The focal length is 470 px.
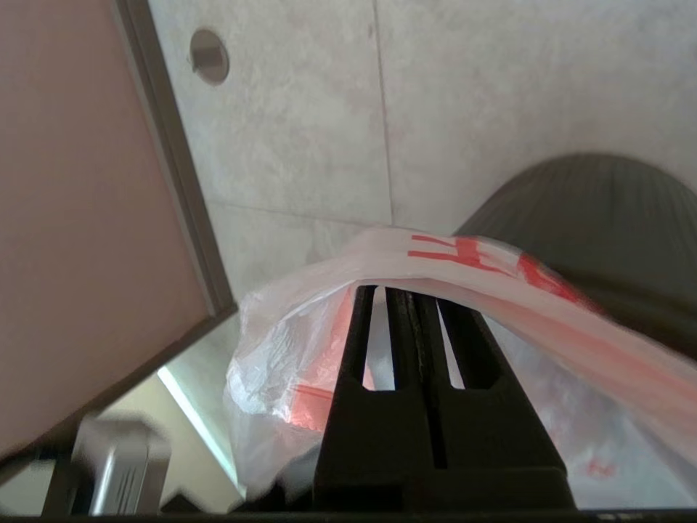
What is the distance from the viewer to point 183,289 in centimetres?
67.6

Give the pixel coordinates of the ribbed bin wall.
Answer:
[628,219]

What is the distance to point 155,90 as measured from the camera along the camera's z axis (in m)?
0.579

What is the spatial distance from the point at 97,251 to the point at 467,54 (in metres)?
0.460

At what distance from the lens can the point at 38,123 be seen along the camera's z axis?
48.4 centimetres

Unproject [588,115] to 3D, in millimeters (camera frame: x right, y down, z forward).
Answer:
(183, -111, 346)

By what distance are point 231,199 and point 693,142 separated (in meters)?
0.510

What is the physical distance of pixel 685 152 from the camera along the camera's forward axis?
0.319 meters

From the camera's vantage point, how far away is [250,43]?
0.499 m

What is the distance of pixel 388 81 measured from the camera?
43.0 cm

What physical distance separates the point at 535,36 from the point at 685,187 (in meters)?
0.157

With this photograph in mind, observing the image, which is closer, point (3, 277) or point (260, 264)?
point (3, 277)

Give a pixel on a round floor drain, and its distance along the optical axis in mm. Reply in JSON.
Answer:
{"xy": [208, 54], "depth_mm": 538}

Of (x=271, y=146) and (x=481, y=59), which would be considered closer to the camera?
(x=481, y=59)

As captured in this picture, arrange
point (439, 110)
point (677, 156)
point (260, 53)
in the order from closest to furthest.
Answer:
point (677, 156) < point (439, 110) < point (260, 53)

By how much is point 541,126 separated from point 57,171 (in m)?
0.487

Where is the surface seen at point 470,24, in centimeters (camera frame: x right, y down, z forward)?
(9.7, -18.9, 36.7)

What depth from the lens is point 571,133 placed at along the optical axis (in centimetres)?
35.9

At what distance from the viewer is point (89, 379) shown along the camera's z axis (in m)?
0.578
